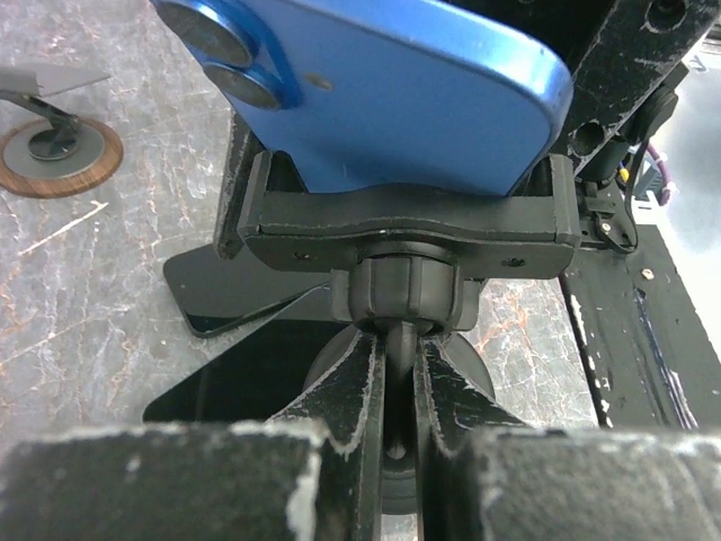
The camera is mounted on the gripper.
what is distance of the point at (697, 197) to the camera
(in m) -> The camera sees the point at (697, 197) at a depth of 0.48 metres.
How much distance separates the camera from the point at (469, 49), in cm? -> From the lens, the point at (469, 49) is about 6 centimetres away.
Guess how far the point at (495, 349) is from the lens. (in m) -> Measured from the camera, the point at (495, 349) is 0.35 metres away.
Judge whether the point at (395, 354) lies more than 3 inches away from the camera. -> Yes
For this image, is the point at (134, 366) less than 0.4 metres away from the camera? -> Yes
